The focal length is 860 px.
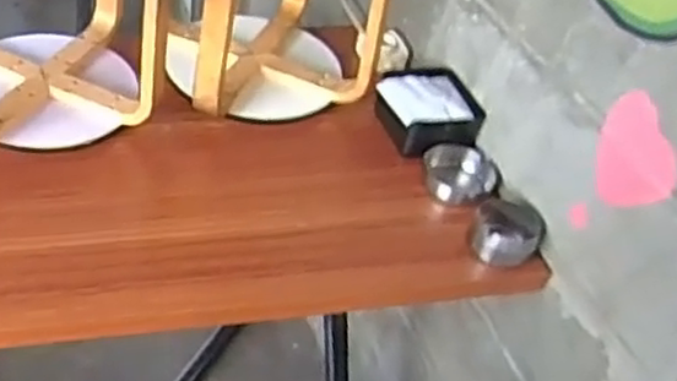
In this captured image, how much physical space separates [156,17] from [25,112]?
257 millimetres

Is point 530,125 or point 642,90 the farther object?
point 530,125

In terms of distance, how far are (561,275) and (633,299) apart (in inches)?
4.73

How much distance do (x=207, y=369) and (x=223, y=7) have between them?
986 mm

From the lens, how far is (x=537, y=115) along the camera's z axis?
122.7 cm

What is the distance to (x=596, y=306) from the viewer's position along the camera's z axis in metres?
1.159

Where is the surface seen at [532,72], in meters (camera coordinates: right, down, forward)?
(0.251, -0.162, 1.233)

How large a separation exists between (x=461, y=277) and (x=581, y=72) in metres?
0.307

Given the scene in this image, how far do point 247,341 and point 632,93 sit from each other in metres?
1.110

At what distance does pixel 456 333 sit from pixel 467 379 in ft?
0.224

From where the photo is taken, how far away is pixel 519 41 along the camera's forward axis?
4.129 ft

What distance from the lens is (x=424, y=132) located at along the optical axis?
4.511ft

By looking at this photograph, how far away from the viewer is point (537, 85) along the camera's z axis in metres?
1.226

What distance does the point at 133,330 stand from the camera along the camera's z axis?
1066mm

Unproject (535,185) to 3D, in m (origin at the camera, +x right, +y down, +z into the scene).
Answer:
(0.252, -0.010, 1.240)

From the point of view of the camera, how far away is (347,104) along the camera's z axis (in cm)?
135.8

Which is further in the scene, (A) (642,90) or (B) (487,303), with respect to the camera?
(B) (487,303)

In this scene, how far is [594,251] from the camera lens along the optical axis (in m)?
1.151

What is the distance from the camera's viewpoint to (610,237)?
1.125m

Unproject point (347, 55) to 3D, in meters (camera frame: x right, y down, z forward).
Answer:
(0.011, -0.230, 1.485)
